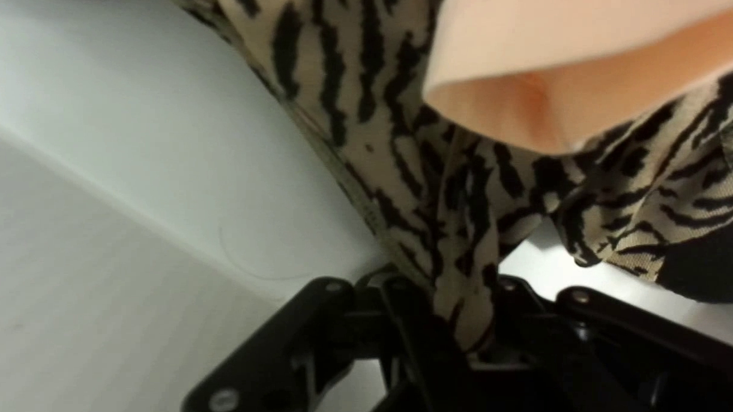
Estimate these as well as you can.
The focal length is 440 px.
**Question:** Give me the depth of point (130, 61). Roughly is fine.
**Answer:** about 15 centimeters

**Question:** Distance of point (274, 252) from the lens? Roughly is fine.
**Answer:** about 17 centimeters

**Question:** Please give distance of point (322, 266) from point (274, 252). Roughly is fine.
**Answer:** about 2 centimeters

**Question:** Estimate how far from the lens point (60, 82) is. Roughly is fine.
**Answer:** about 15 centimeters

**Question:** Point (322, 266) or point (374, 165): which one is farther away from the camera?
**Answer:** point (322, 266)

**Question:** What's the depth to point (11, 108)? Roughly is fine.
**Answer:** about 15 centimeters

